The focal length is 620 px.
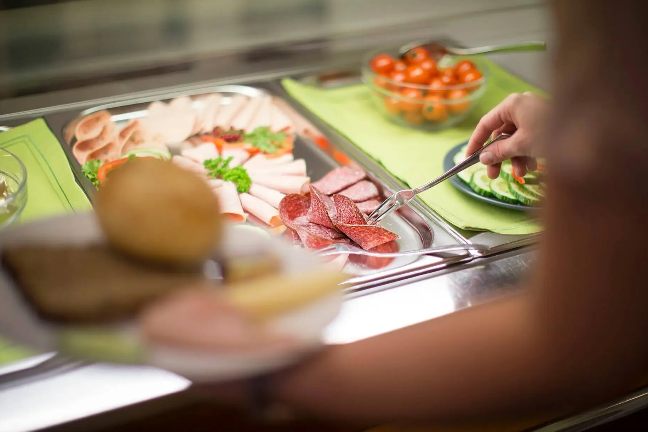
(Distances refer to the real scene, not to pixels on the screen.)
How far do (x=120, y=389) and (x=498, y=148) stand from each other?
0.75 m

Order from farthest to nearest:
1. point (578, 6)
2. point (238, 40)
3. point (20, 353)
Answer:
1. point (238, 40)
2. point (20, 353)
3. point (578, 6)

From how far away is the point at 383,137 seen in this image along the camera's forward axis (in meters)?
1.48

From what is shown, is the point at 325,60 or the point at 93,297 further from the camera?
the point at 325,60

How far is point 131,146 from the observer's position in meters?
1.39

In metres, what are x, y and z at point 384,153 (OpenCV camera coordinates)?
(0.14, -0.14, 1.41)

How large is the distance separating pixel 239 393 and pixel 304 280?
0.11 meters

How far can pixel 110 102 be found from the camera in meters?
1.48

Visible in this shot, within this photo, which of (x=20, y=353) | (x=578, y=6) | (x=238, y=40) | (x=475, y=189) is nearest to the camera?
(x=578, y=6)

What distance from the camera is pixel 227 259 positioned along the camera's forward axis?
0.55 m

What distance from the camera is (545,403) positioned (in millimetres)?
540

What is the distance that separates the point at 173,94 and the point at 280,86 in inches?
10.8

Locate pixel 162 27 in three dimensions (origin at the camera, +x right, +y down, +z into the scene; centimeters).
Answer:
(-41, -48, 158)

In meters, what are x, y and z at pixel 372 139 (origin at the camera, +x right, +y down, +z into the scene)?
(0.12, -0.18, 1.46)

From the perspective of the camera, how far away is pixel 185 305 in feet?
1.54

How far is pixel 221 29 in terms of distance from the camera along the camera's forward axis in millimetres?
1664

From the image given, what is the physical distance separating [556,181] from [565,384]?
0.18 m

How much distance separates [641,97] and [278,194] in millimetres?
901

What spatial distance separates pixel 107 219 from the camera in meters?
0.52

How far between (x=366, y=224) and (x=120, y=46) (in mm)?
834

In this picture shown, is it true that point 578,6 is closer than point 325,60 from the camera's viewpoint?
Yes

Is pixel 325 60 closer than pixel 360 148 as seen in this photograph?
No

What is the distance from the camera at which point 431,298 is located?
3.01 ft
